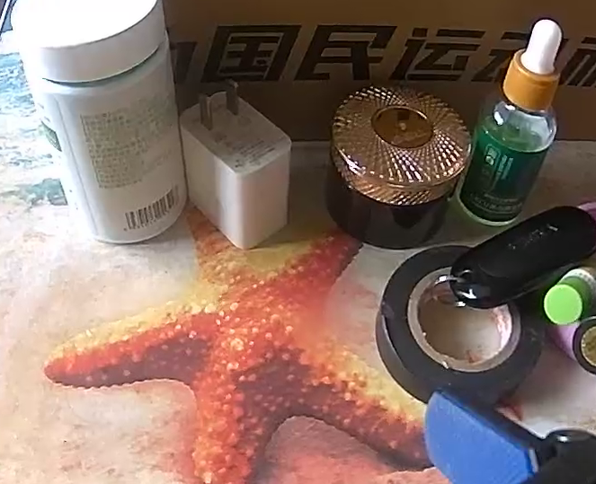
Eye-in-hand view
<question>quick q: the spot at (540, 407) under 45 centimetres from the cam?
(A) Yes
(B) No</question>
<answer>A</answer>
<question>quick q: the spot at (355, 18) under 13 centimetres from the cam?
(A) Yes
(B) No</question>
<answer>B</answer>
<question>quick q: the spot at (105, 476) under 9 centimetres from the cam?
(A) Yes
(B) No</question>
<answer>B</answer>
